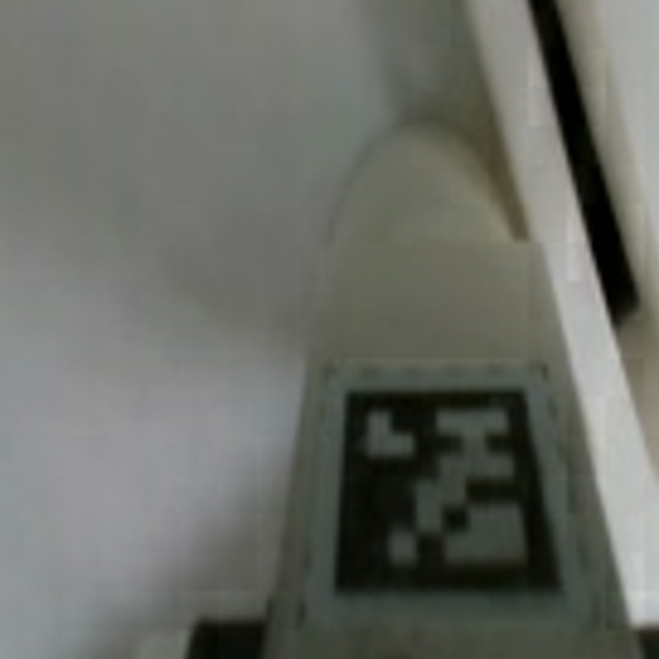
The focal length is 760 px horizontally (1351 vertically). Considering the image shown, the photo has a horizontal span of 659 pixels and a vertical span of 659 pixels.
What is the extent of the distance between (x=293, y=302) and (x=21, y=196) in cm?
4.7

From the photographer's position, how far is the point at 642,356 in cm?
11.0

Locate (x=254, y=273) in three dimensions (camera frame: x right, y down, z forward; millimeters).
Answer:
(-13, -6, 138)

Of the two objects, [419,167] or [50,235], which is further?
[50,235]

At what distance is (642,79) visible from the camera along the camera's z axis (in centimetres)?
10.2

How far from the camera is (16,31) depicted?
0.13 m

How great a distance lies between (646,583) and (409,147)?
0.05 meters

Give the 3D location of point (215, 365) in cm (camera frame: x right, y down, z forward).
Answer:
(-2.1, 0.4, 14.2)

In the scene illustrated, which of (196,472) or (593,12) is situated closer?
(593,12)

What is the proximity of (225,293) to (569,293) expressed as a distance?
6.2 cm

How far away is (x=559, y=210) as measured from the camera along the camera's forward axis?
0.361 feet

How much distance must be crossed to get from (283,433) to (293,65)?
0.129 feet

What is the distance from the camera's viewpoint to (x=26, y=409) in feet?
0.47

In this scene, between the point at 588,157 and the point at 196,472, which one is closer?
the point at 588,157

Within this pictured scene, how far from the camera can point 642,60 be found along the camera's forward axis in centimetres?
10.1

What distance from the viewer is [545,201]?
11.0 cm

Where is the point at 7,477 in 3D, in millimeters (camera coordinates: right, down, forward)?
(-60, 15, 148)

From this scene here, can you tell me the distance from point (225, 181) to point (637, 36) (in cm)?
6.9

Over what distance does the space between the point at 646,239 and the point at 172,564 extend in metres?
0.09

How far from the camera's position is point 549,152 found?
109 millimetres

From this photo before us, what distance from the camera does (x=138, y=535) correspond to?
150 millimetres
